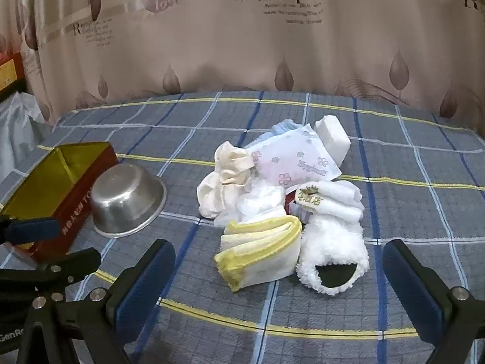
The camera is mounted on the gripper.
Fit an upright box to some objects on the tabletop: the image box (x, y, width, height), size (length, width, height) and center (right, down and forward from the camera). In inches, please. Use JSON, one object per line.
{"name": "yellow and white cloth", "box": [214, 216, 88, 76], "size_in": [2.7, 1.5, 2.6], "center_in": [0.5, 2.6, 8.1]}

